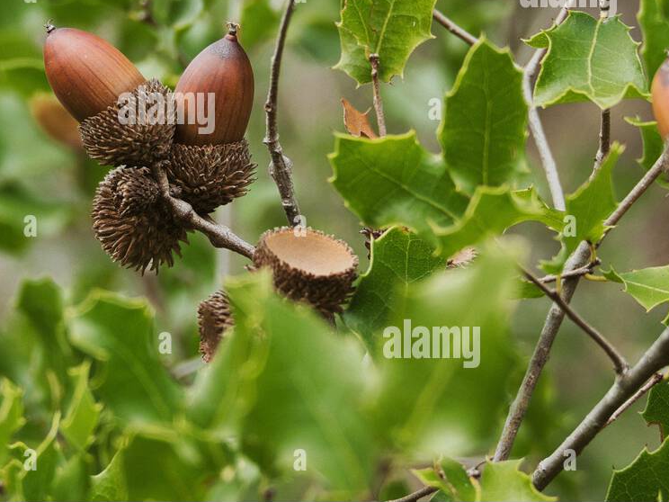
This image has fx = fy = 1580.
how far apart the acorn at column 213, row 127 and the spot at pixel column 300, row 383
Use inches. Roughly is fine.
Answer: 3
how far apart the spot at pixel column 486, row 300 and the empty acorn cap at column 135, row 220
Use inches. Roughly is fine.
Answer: 3
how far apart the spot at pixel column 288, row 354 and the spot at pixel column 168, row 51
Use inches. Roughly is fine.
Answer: 6
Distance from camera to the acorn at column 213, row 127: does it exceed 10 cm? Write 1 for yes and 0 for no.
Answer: 1
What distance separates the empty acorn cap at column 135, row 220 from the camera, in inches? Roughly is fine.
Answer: 10
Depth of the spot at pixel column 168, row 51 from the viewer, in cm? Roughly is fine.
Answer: 34
